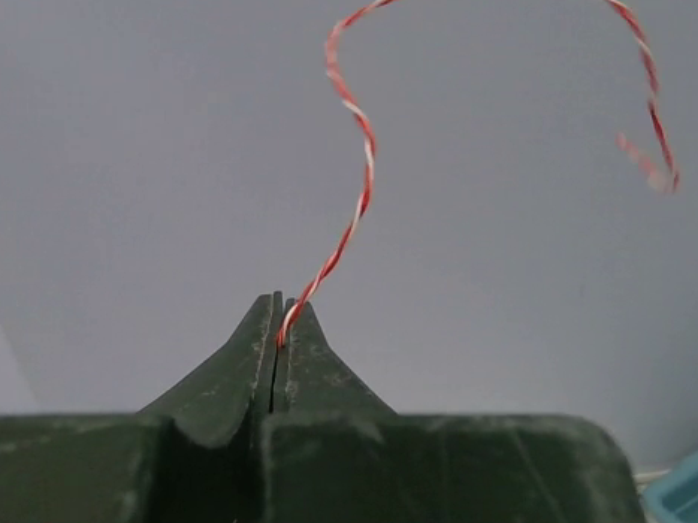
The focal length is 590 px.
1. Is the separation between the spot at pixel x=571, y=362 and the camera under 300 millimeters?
No
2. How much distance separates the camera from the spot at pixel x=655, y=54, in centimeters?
57.3 centimeters
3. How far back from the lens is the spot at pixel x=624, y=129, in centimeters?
60.8 centimeters
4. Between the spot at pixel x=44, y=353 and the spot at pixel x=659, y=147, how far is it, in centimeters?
69.8 centimeters
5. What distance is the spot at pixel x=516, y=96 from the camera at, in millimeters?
573 millimeters
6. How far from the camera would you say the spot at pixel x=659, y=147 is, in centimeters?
62.4 centimeters
